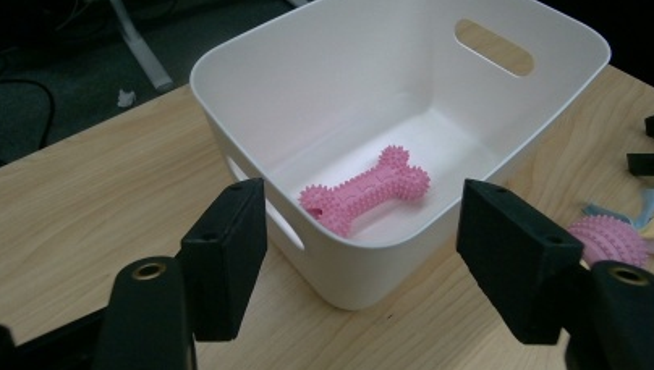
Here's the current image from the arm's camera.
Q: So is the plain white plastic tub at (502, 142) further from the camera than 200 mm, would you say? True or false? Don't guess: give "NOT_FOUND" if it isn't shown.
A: True.
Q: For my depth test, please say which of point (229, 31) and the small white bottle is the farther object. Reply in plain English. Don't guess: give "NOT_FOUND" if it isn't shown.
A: NOT_FOUND
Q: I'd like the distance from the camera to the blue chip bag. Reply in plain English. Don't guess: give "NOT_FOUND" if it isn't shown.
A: NOT_FOUND
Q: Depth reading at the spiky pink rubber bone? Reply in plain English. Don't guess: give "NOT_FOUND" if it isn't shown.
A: The camera is separated from the spiky pink rubber bone by 310 mm.
